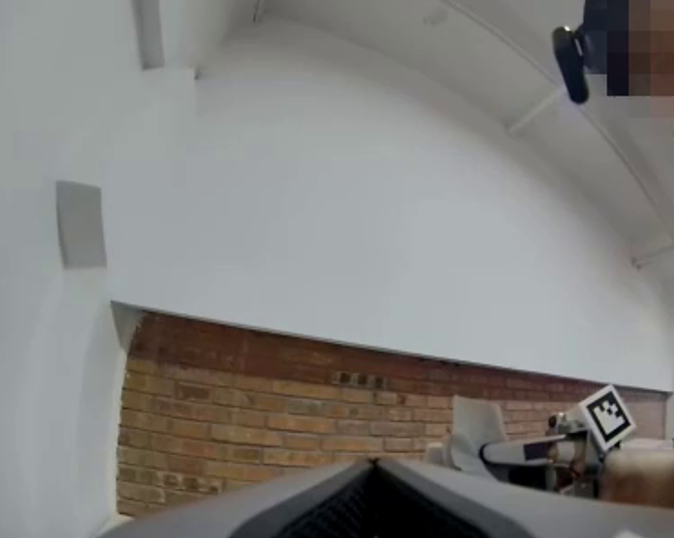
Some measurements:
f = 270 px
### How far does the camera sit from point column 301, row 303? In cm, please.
81.1 centimetres

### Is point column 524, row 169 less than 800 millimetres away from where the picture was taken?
No

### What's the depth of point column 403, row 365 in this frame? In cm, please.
98.4 centimetres

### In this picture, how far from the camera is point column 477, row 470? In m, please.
0.234 metres

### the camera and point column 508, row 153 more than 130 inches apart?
No

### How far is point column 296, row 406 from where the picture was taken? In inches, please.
32.4 inches

